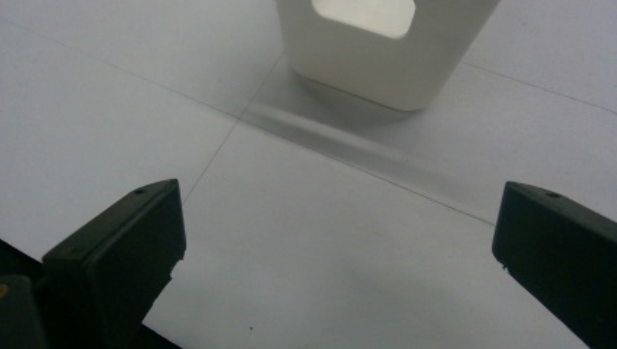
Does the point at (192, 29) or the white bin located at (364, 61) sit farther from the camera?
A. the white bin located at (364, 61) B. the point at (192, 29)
B.
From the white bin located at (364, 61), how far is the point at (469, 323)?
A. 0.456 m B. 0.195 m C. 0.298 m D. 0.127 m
D.
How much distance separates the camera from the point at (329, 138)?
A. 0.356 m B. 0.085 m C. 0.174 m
C.
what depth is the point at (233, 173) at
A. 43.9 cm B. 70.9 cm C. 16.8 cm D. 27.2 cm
C.
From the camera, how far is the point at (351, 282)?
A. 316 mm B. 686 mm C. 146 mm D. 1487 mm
C.
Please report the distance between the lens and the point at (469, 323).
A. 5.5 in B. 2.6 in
A.
